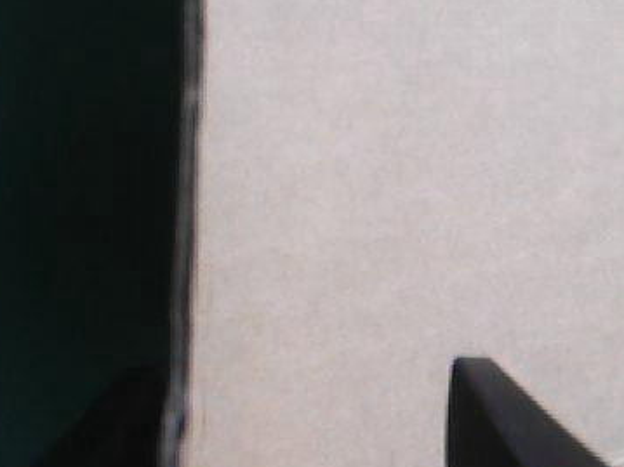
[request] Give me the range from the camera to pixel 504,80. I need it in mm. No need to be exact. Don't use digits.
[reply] Two hundred six millimetres.
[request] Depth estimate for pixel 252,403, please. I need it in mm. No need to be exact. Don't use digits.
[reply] Two hundred one millimetres.
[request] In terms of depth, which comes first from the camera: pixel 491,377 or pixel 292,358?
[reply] Pixel 491,377.
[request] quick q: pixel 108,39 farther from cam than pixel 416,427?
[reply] No.
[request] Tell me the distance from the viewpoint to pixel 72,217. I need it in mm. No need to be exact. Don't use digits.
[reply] One hundred sixty-six millimetres.
